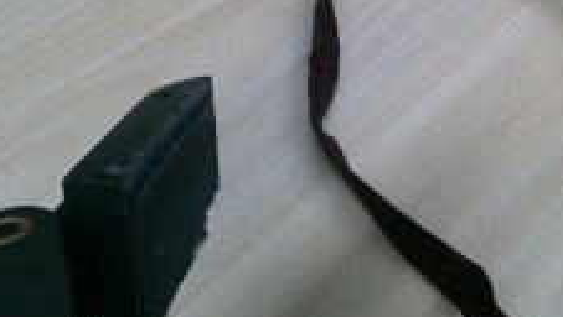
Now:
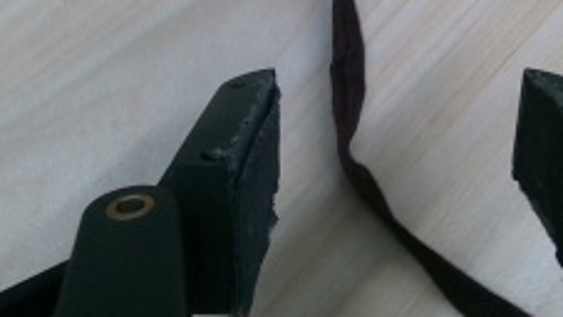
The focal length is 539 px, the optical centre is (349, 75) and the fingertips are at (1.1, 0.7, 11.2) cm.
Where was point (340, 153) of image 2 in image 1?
[314, 127]
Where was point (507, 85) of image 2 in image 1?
[453, 84]
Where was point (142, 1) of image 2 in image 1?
[168, 6]
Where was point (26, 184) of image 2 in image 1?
[61, 137]
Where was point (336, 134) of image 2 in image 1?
[310, 112]
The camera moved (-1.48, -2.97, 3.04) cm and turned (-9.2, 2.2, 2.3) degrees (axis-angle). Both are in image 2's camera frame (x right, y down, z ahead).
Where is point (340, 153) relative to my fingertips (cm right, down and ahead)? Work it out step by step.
In image 1: (314, 127)
Lens distortion: small
With the camera's turn undone = (314, 127) rotated by (9.2, -2.2, -2.3) degrees = (294, 42)
Disparity in y = 42 - 153 = -111 px
Pixels from centre = 42 - 75 = -33 px
Depth = (focal length * move down - pixels from centre * move ahead) / disparity = (539 * (-2.97) - (-33) * 3.04) / (-111) = (-1600.83 - (-100.32)) / (-111) = -1500.51 / (-111) = 13.5 cm
Right of the camera = (x - centre x) * depth / focal length = (340 - 349) * 13.5 / 539 = -0.2 cm
Down from the camera = (y - centre y) * depth / focal length = (153 - 75) * 13.5 / 539 = 2.0 cm
Offset = (right, down, depth) - fingertips = (-0.2, 2.0, 13.5) - (1.1, 0.7, 11.2) = (-1.3, 1.3, 2.3) cm
Between the fingers? no
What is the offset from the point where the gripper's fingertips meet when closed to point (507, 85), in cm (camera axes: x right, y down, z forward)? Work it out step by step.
In image 1: (453, 84)
Lens distortion: small
With the camera's turn undone = (453, 84) rotated by (9.2, -2.2, -2.3) degrees = (431, -7)
Disparity in y = -7 - 85 = -92 px
Pixels from centre = -7 - 75 = -82 px
Depth = (focal length * move down - pixels from centre * move ahead) / disparity = (539 * (-2.97) - (-82) * 3.04) / (-92) = (-1600.83 - (-249.28)) / (-92) = -1351.55 / (-92) = 14.7 cm
Right of the camera = (x - centre x) * depth / focal length = (507 - 349) * 14.7 / 539 = 4.3 cm
Down from the camera = (y - centre y) * depth / focal length = (85 - 75) * 14.7 / 539 = 0.3 cm
Offset = (right, down, depth) - fingertips = (4.3, 0.3, 14.7) - (1.1, 0.7, 11.2) = (3.2, -0.4, 3.5) cm
Between the fingers? no
